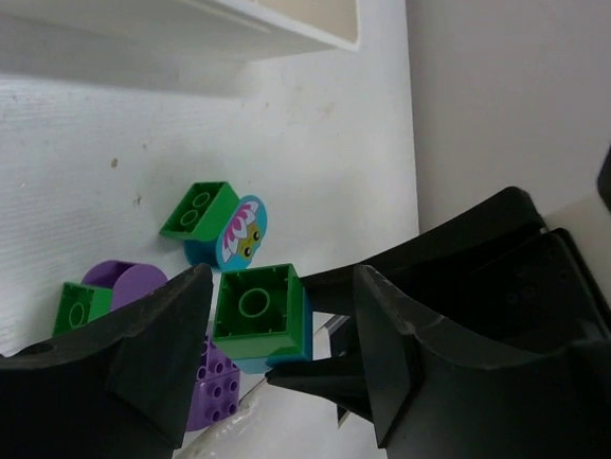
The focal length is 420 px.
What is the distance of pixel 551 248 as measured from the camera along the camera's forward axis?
16.6cm

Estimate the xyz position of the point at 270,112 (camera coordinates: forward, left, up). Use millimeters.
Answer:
(368, 31, 104)

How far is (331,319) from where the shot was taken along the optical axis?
0.478 metres

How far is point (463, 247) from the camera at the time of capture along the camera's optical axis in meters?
0.179

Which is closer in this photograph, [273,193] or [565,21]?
[273,193]

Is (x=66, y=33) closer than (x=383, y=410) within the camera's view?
No

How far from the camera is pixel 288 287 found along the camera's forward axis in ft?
0.560

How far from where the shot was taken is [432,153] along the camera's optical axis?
736 mm

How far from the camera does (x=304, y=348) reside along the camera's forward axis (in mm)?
173

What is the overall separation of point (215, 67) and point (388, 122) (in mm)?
352

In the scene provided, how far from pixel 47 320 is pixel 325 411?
0.336 meters

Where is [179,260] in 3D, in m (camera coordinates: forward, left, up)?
(0.287, 0.087, -0.021)

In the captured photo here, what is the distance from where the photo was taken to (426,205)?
76.5cm

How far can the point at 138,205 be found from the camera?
258 millimetres

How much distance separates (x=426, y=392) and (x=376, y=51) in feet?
1.850

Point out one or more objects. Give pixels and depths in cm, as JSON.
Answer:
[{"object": "purple studded brick", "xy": [217, 381], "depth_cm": 28.1}]

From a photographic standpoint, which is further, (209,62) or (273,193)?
(273,193)

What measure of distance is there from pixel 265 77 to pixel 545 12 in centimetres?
49.1
